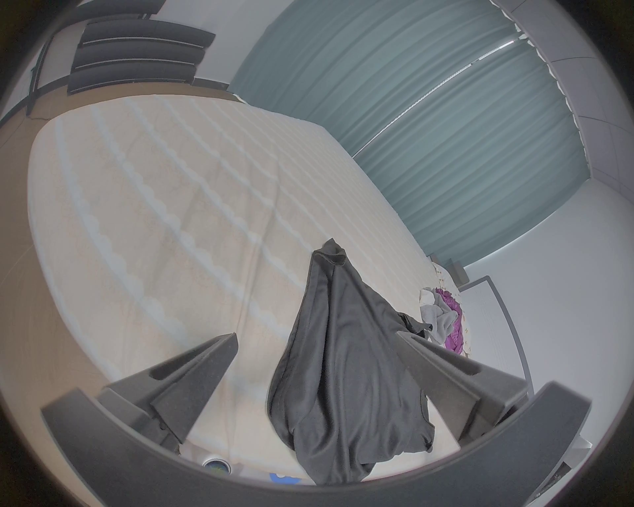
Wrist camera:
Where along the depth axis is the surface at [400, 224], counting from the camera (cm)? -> 112.7 centimetres
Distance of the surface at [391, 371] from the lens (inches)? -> 11.6 inches
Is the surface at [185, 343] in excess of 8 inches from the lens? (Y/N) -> N
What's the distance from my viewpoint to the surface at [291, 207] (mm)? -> 331 millimetres
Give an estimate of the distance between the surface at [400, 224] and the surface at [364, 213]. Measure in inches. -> 25.2 inches
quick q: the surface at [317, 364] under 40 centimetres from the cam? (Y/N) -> Y
